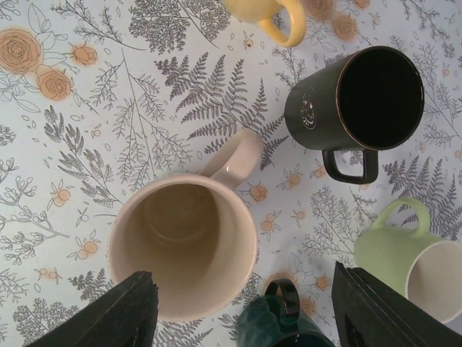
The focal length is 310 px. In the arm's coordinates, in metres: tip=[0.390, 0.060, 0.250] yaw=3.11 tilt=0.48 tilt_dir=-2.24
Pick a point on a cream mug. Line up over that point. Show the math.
Cream mug: at (183, 235)
Where the gripper would land: (187, 197)
Gap right in the image ≈ -0.006 m
Gap up in the image ≈ -0.038 m
Image right, in the arm's axes = (cos(yaw), sin(yaw)) = (cos(3.11), sin(3.11)) = (-1.000, 0.032)
Image up, in the arm's axes = (-sin(yaw), cos(yaw)) = (-0.032, -1.000)
Move = gap right × image right + gap up × image up = -0.006 × (-1.000, 0.032) + (-0.038) × (-0.032, -1.000) = (0.007, 0.038) m
Target = tip + move = (0.390, 0.060) + (0.007, 0.038) = (0.397, 0.098) m
Distance to move = √(0.007² + 0.038²) = 0.039 m
Lined up to begin with (within 0.02 m)? 0.039 ≥ 0.02, so no
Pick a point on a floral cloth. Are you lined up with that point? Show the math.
Floral cloth: at (98, 92)
Where the gripper would land: (187, 197)
Gap right in the image ≈ -0.082 m
Gap up in the image ≈ 0.104 m
Image right, in the arm's axes = (cos(yaw), sin(yaw)) = (cos(3.11), sin(3.11)) = (-1.000, 0.032)
Image up, in the arm's axes = (-sin(yaw), cos(yaw)) = (-0.032, -1.000)
Move = gap right × image right + gap up × image up = -0.082 × (-1.000, 0.032) + 0.104 × (-0.032, -1.000) = (0.079, -0.107) m
Target = tip + move = (0.390, 0.060) + (0.079, -0.107) = (0.469, -0.047) m
Distance to move = √(0.079² + (-0.107)²) = 0.133 m
Lined up (within 0.02 m)? 0.133 ≥ 0.02, so no
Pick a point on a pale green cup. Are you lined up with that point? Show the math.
Pale green cup: at (440, 294)
Where the gripper would land: (187, 197)
Gap right in the image ≈ 0.241 m
Gap up in the image ≈ -0.100 m
Image right, in the arm's axes = (cos(yaw), sin(yaw)) = (cos(3.11), sin(3.11)) = (-1.000, 0.032)
Image up, in the arm's axes = (-sin(yaw), cos(yaw)) = (-0.032, -1.000)
Move = gap right × image right + gap up × image up = 0.241 × (-1.000, 0.032) + (-0.100) × (-0.032, -1.000) = (-0.238, 0.108) m
Target = tip + move = (0.390, 0.060) + (-0.238, 0.108) = (0.152, 0.168) m
Distance to move = √((-0.238)² + 0.108²) = 0.261 m
Lined up (within 0.02 m)? 0.261 ≥ 0.02, so no
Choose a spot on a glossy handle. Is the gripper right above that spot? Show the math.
Glossy handle: at (229, 166)
Where the gripper would land: (187, 197)
Gap right in the image ≈ 0.019 m
Gap up in the image ≈ 0.034 m
Image right, in the arm's axes = (cos(yaw), sin(yaw)) = (cos(3.11), sin(3.11)) = (-1.000, 0.032)
Image up, in the arm's axes = (-sin(yaw), cos(yaw)) = (-0.032, -1.000)
Move = gap right × image right + gap up × image up = 0.019 × (-1.000, 0.032) + 0.034 × (-0.032, -1.000) = (-0.020, -0.033) m
Target = tip + move = (0.390, 0.060) + (-0.020, -0.033) = (0.370, 0.027) m
Distance to move = √((-0.020)² + (-0.033)²) = 0.039 m
Lined up (within 0.02 m)? 0.039 ≥ 0.02, so no
